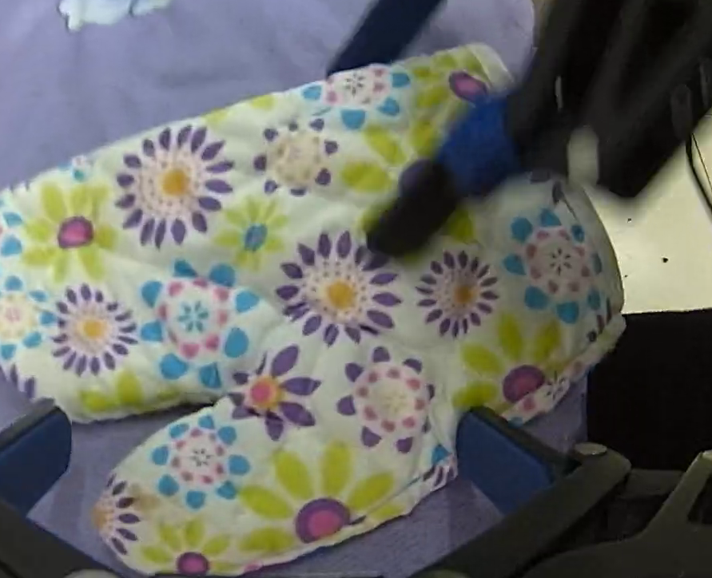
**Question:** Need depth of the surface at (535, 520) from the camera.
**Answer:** I'd say 0.08 metres.

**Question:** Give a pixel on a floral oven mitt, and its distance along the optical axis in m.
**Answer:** (252, 289), 0.16 metres

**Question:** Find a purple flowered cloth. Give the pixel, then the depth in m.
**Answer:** (92, 73), 0.23 metres

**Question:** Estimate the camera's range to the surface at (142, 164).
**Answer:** That's 0.17 metres.

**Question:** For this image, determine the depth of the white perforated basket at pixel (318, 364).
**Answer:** No white perforated basket in view, so I can't say.

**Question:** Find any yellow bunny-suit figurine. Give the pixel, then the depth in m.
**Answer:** This photo doesn't show any yellow bunny-suit figurine.

